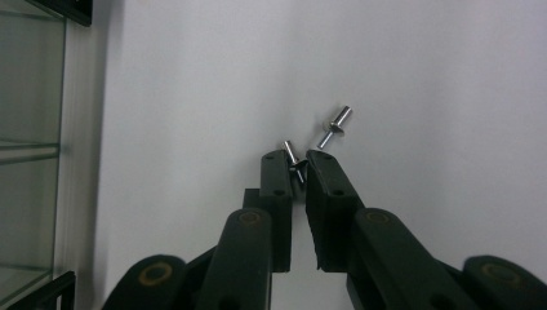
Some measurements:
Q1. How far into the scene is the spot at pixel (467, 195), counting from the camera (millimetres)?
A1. 115mm

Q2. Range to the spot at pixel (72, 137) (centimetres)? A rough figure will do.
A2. 11cm

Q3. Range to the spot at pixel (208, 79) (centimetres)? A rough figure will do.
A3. 11cm

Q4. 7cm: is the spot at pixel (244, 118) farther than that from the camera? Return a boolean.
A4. true

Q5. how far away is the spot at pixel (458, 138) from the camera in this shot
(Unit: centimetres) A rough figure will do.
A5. 11cm

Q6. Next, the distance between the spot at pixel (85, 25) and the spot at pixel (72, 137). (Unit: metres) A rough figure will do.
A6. 0.04m

